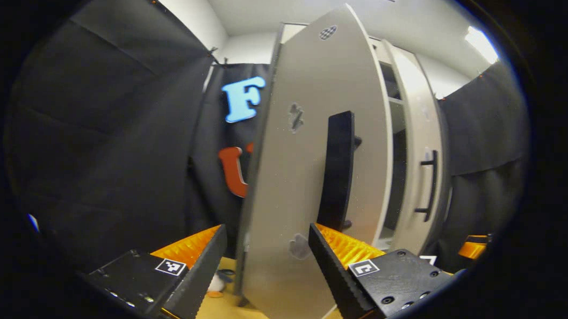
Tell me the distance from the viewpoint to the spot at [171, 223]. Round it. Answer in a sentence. Its depth is about 69 cm.
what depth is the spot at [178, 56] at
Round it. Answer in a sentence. The spot at [178, 56] sits about 59 cm away.
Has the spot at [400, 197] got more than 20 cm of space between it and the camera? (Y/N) Y
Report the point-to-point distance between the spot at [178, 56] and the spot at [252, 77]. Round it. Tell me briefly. 51 cm or so.
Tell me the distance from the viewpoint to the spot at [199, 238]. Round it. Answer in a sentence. The depth is 12 cm.
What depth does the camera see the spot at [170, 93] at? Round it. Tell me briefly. 63 cm, roughly.
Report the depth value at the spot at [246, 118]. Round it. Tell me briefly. Somewhere near 94 cm.
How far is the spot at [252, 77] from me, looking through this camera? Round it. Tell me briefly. Depth: 97 cm.
